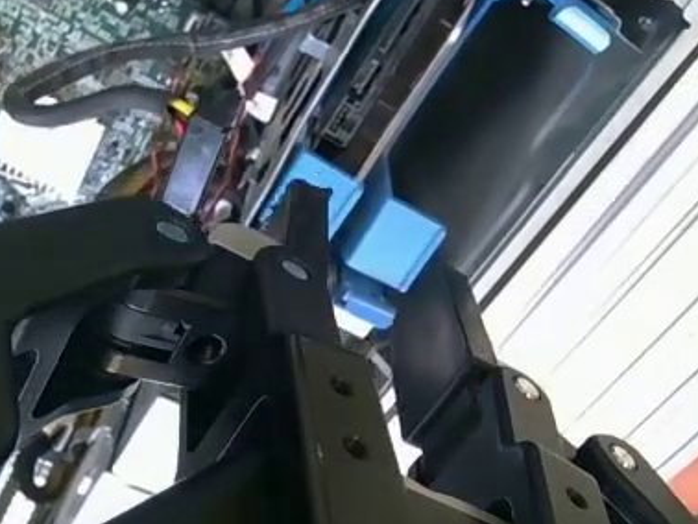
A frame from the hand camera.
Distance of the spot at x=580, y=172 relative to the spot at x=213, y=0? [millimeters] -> approx. 195 millimeters
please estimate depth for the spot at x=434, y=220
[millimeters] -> approx. 223 millimeters
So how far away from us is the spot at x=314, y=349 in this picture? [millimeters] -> approx. 94 millimeters
